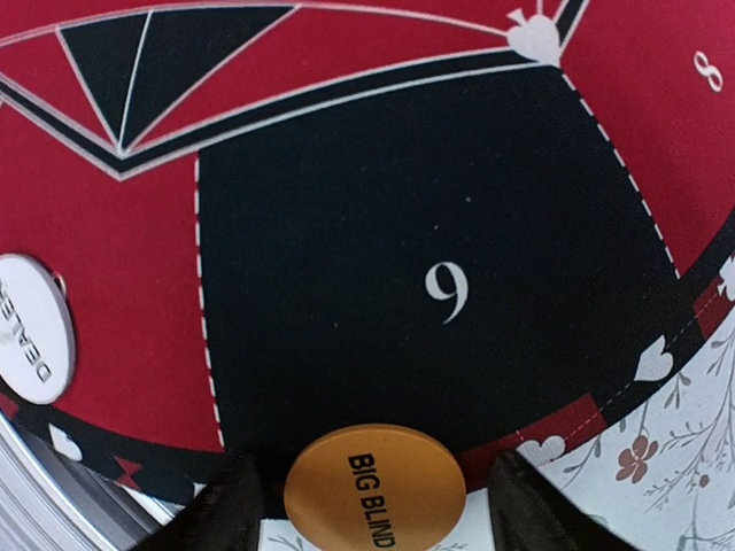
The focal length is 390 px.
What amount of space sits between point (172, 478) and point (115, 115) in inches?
4.06

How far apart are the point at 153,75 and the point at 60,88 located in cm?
3.6

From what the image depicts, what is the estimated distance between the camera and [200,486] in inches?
3.72

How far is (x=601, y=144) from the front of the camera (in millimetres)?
83

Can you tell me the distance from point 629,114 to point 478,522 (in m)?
0.123

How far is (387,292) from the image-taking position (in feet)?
0.287

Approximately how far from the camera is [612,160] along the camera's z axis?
0.083m

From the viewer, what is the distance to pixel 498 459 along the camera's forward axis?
0.089 m

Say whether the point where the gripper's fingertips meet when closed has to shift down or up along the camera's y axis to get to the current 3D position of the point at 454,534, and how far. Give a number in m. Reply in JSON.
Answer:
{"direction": "down", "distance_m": 0.026}

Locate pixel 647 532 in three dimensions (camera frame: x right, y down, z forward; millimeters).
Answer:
(106, 99, 100)

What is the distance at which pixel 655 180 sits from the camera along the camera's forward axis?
0.083m

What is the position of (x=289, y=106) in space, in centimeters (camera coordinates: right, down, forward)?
(-1.8, -3.8, 8.2)

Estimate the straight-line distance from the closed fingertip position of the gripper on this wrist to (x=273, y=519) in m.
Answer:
0.035

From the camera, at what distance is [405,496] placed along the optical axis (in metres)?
0.090

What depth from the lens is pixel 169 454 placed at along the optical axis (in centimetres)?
9.3

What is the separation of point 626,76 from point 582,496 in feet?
0.407

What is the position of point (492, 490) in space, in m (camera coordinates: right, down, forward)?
(0.034, 0.060, 0.093)

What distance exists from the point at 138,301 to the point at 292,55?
72 mm

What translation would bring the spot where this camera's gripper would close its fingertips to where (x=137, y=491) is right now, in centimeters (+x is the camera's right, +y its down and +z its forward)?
(-7.5, 1.7, 0.2)

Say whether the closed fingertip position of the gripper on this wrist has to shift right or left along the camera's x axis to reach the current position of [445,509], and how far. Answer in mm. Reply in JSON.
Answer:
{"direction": "right", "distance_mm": 19}

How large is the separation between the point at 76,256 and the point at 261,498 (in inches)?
3.34

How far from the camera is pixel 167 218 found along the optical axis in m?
0.086
